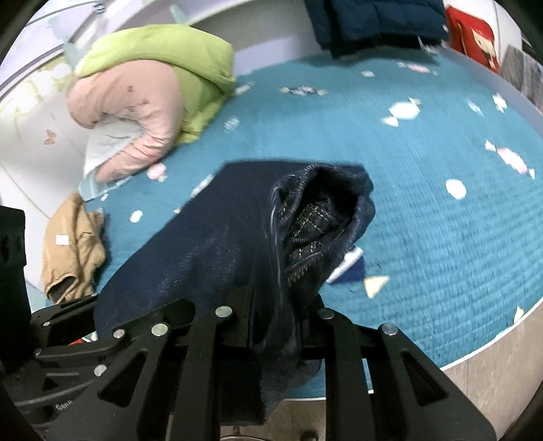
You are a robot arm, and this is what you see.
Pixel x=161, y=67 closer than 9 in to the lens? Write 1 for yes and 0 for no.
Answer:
0
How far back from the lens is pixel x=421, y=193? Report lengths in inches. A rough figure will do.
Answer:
~10 in
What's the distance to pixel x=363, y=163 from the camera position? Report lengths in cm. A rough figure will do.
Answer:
~34 cm
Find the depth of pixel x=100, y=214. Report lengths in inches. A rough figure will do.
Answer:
~19 in
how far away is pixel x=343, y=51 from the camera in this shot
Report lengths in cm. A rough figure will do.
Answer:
~56 cm
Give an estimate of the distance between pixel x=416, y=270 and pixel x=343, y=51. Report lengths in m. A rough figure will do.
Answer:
~0.79 m
